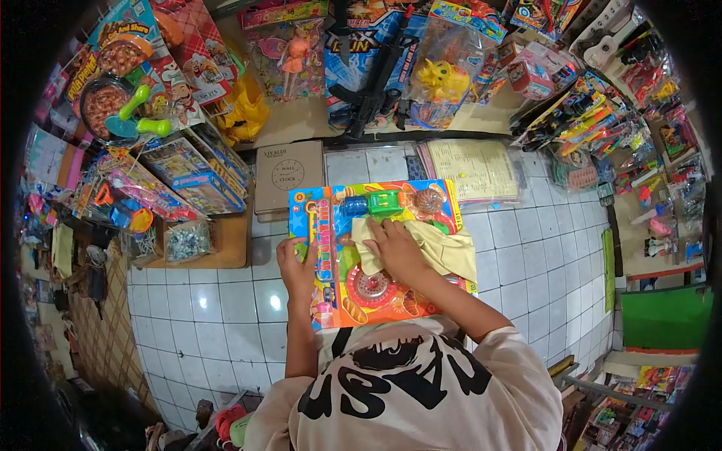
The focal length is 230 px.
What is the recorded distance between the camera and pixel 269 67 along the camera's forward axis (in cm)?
44.5

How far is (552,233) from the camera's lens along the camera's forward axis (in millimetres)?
1103

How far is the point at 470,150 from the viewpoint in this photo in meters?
1.075

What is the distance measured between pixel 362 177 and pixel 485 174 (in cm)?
63.5

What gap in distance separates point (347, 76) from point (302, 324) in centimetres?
63.8

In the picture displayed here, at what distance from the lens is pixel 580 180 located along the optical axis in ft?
3.419

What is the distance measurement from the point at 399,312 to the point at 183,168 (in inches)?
24.02

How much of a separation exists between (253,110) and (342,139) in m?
0.489

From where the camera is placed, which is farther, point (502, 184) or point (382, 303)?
point (502, 184)

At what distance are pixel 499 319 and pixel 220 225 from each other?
0.980m

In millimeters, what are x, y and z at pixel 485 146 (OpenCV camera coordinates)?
(644, -470, 1081)

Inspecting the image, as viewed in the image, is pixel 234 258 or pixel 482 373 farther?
pixel 234 258

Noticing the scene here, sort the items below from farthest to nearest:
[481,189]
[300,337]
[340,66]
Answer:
[481,189] > [340,66] > [300,337]

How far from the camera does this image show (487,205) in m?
1.076

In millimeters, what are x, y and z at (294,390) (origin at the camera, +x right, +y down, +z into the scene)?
(-110, 239, 278)

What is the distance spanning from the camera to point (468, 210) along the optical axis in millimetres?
1058

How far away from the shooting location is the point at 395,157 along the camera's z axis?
1112 mm

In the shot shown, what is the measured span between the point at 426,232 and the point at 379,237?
96 mm

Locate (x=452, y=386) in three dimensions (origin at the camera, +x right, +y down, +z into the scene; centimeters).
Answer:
(9.4, 16.9, 20.1)

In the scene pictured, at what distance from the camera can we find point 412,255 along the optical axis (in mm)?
383

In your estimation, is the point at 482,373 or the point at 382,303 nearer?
the point at 482,373

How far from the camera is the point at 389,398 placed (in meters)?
0.203

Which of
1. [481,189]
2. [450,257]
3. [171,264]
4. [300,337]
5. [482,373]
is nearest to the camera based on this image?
[482,373]
